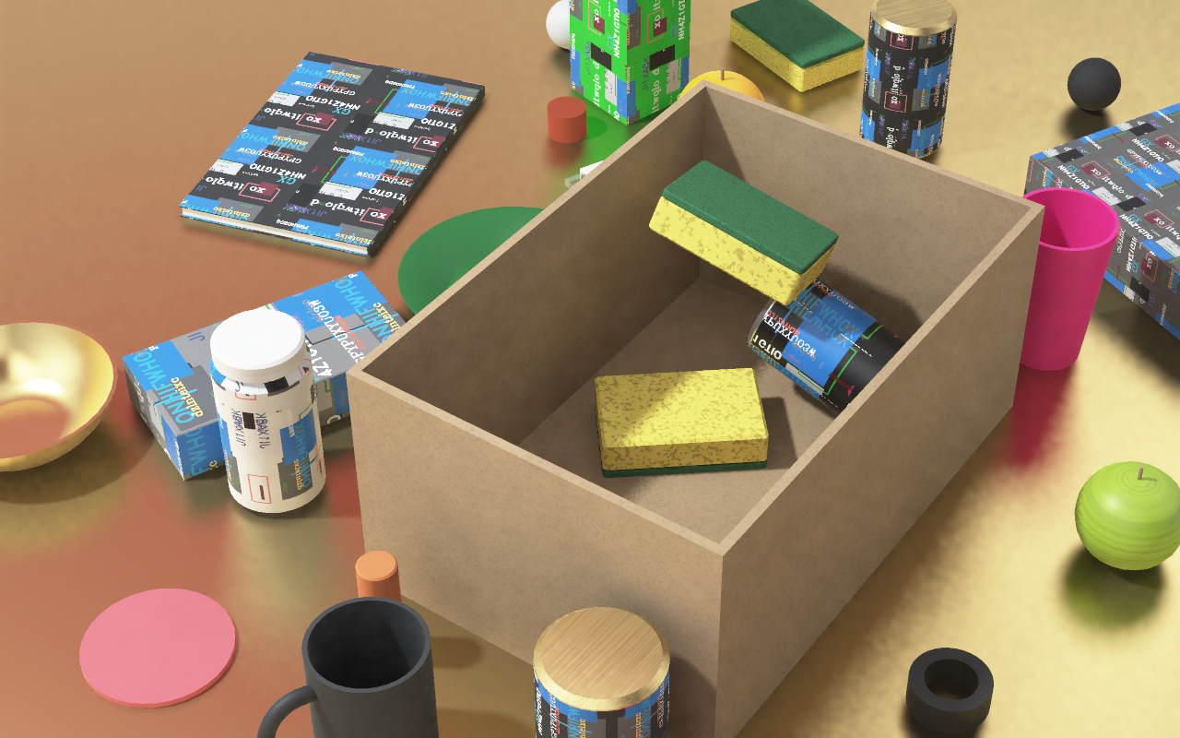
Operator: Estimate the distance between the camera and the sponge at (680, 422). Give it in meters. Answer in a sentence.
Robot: In camera coordinates, the sponge at (680, 422) has a depth of 1.40m.
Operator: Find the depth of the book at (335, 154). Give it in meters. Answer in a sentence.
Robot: The z-distance from the camera to the book at (335, 154) is 1.68m.
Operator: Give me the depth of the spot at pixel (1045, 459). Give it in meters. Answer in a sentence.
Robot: Seen from the camera, the spot at pixel (1045, 459) lies at a depth of 1.42m.
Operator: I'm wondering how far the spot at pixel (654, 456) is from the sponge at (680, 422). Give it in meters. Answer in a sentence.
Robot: Measured in 3D, the distance from the sponge at (680, 422) to the spot at pixel (654, 456) is 0.03m.
